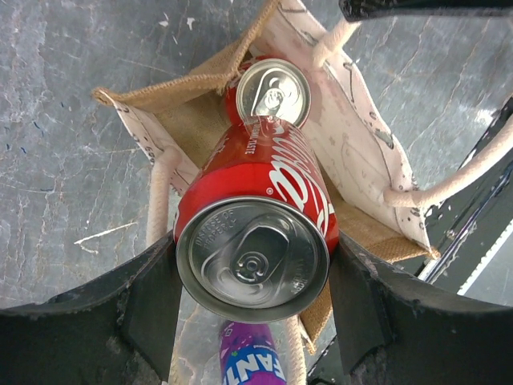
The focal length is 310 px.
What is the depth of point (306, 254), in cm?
10.8
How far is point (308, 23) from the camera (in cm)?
18.0
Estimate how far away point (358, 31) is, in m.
0.33
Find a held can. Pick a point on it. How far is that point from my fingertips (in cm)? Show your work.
Where the fingertips would meet: at (256, 232), depth ≈ 14.9 cm
Held can: at (250, 361), depth ≈ 30.1 cm
Forward = object depth - fingertip depth = 30.1 - 14.9 = 15.2 cm
Right of the fingertips ≈ -0.8 cm
Down from the fingertips ≈ 14.5 cm
Total distance = sqrt(forward^2 + right^2 + down^2) = sqrt(15.2^2 + (-0.8)^2 + 14.5^2) = 21.0 cm
